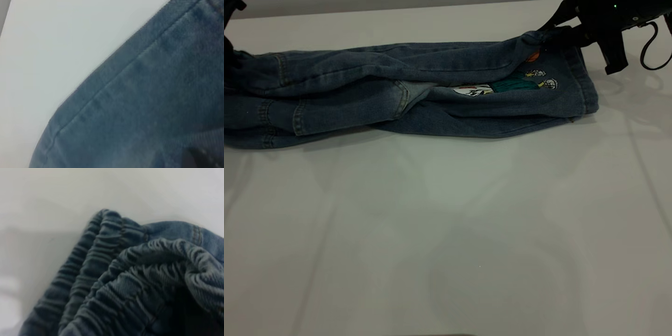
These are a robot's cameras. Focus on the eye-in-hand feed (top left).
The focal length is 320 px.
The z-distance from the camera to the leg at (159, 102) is 20.3 centimeters.
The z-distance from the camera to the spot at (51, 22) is 26.9 centimeters.
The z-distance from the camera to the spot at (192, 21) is 16.9 centimeters.
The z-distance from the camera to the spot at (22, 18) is 30.5 centimeters.
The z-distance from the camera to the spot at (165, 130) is 20.7 centimeters.
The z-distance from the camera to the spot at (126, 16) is 20.2 centimeters.
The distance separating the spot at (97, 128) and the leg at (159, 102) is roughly 7.6 centimeters.
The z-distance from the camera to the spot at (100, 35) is 22.8 centimeters.
